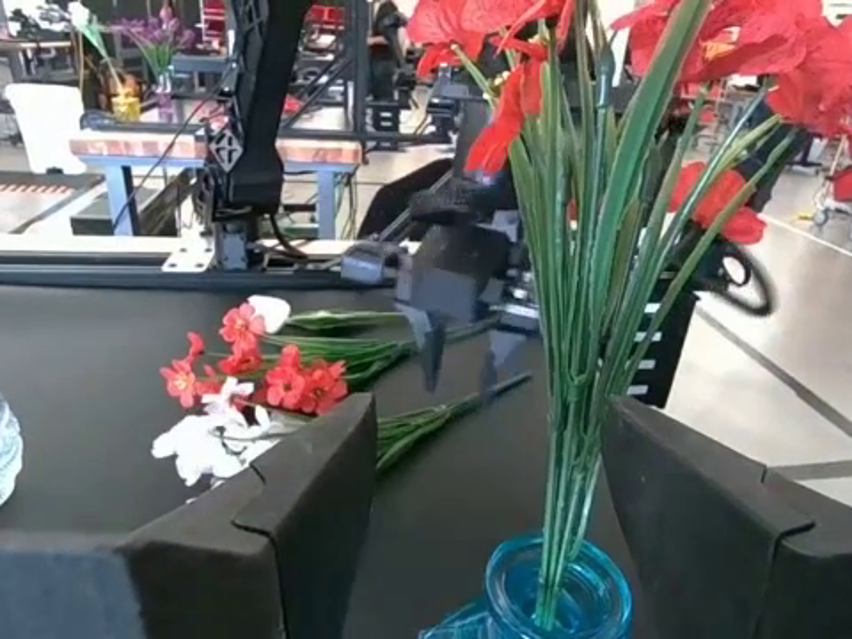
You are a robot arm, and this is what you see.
[request] If someone pokes the left side of the red flower @ <178, 375> from the camera's perspective, does it slide farther or closer with respect to the blue vase?
[reply] closer
[request] If the red flower @ <178, 375> and the blue vase were towed in a line straight toward the camera, would the red flower @ <178, 375> be in front?
[reply] no
[request] To grab the blue vase from the side while staying clear of the red flower @ <178, 375>, approach from its right or left side, camera's view?
[reply] right
